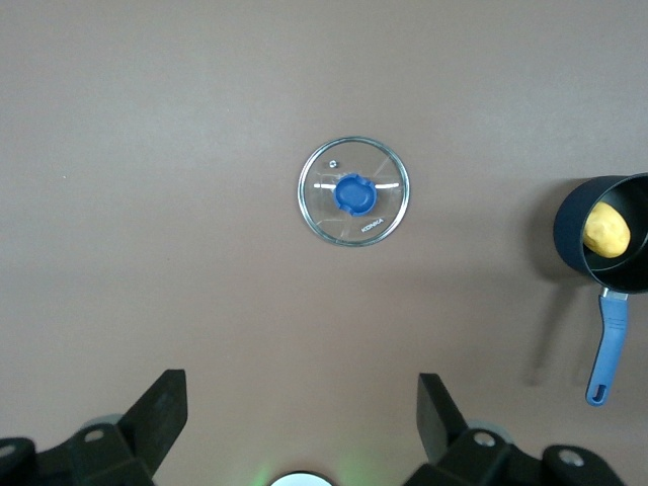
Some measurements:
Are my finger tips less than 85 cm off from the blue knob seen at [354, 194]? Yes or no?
yes
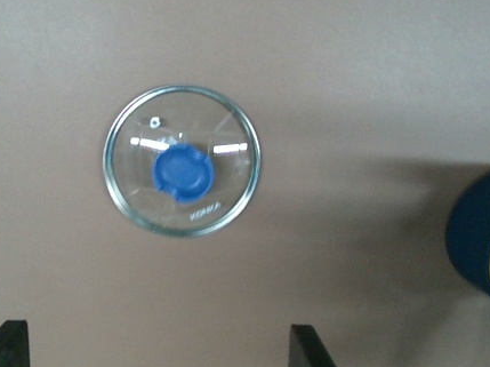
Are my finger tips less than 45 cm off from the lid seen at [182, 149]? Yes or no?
yes
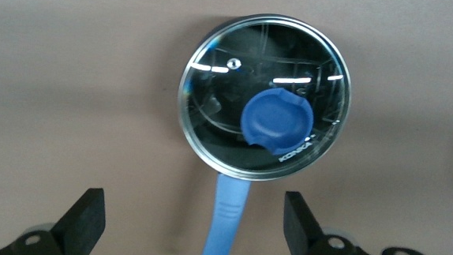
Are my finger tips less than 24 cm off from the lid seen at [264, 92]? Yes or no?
yes
